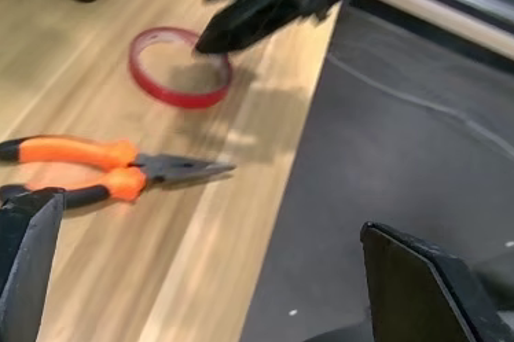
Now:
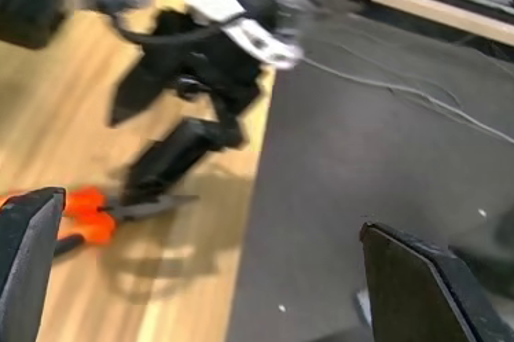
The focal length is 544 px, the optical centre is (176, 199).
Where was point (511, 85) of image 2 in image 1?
out of view
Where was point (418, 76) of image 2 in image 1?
[459, 98]
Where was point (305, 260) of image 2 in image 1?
[322, 267]
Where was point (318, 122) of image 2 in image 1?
[351, 132]
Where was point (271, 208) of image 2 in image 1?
[293, 210]
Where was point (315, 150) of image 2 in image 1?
[345, 159]
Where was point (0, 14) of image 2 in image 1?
out of view
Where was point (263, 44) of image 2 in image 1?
moved
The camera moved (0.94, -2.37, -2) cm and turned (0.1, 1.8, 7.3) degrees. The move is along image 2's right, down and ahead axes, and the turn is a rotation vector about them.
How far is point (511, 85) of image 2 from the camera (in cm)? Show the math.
In image 1: out of view, so can't triangulate
Estimated depth ≈ 179.2 cm
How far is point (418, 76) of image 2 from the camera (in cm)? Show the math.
In image 1: (459, 98)
Lens distortion: small
With the camera's turn undone = (459, 98) rotated by (-0.1, -1.8, -7.3) degrees = (423, 67)
Shift in y = 67 - 76 = -9 px, too small to triangulate
Estimated depth ≈ 174.3 cm
